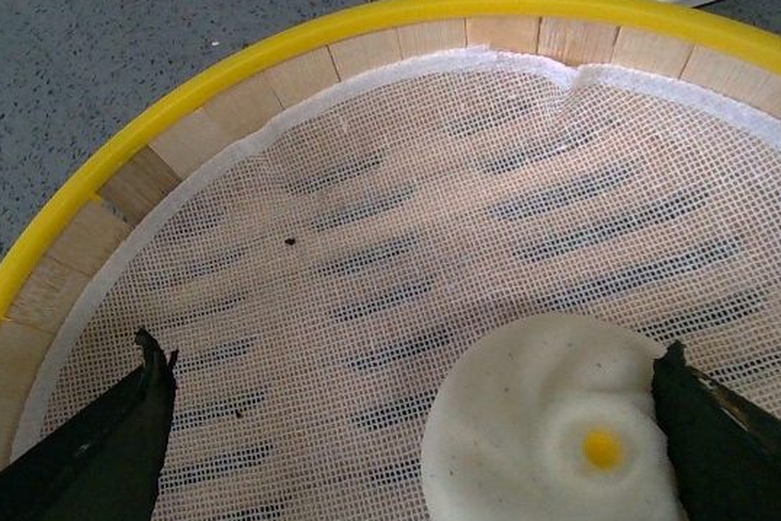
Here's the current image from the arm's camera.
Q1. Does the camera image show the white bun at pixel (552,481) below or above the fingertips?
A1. Below

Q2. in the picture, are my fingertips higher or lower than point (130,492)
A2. Higher

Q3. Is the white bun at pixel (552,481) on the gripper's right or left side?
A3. Right

